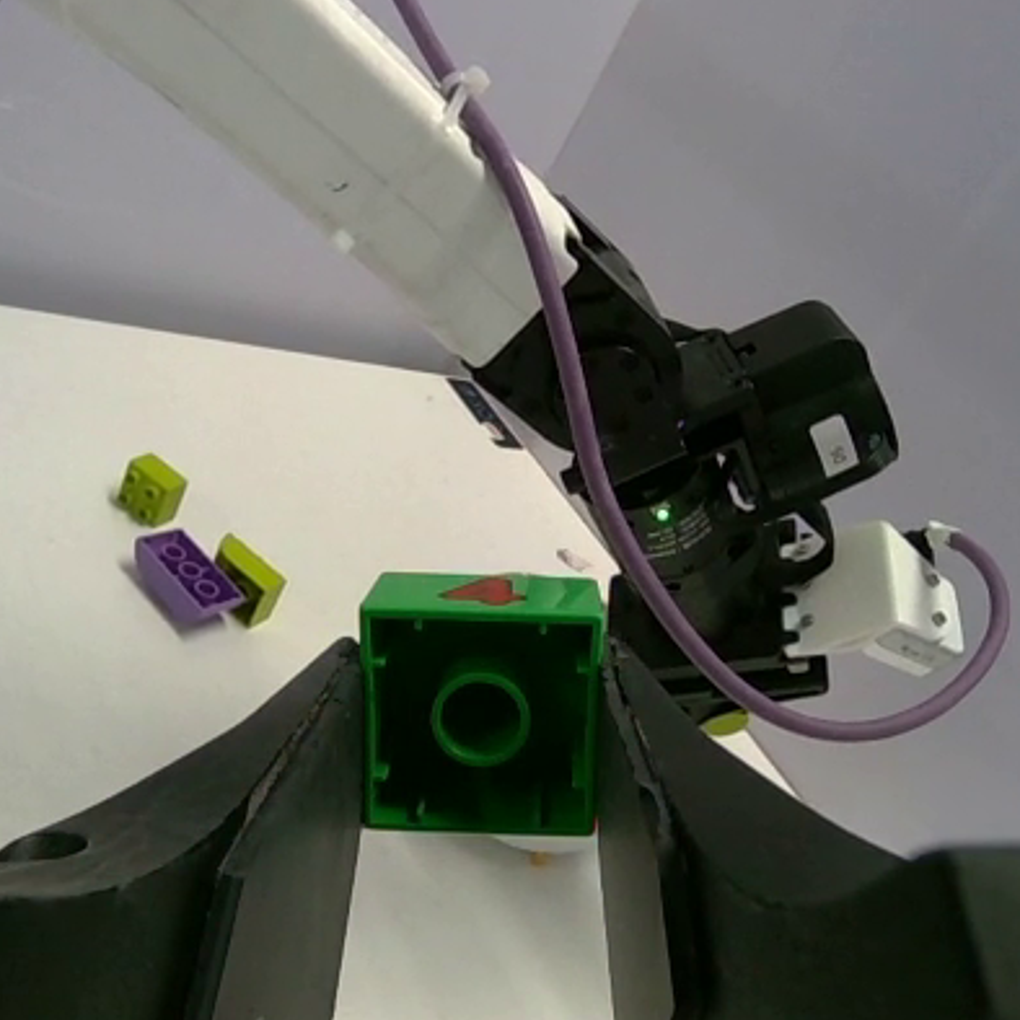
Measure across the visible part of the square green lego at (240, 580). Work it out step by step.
True span ≈ 4.5 cm
Edge pixels: (215, 558), (274, 609)
Span in pixels = √((274 − 215)² + (609 − 558)²) = 78 px
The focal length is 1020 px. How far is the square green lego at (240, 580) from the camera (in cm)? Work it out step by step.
Depth = focal length × true span / span in pixels = 1020 × 4.5 / 78 = 58.8 cm
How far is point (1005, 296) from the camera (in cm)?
63.5
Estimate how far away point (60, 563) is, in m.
0.57
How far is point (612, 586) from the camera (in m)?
0.50
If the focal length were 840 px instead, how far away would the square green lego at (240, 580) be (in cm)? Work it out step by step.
Depth = focal length × true span / span in pixels = 840 × 4.5 / 78 = 48.5 cm
